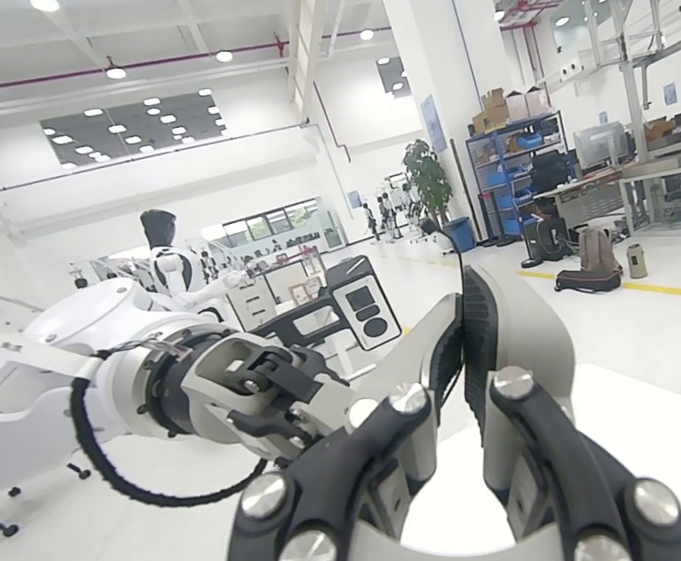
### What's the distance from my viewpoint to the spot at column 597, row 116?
From the lens, the spot at column 597, row 116 is about 187.4 inches away.

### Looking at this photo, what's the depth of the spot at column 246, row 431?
The estimated depth of the spot at column 246, row 431 from the camera is 7.7 inches.

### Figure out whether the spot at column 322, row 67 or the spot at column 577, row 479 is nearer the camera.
The nearer to the camera, of the spot at column 577, row 479 and the spot at column 322, row 67, is the spot at column 577, row 479.

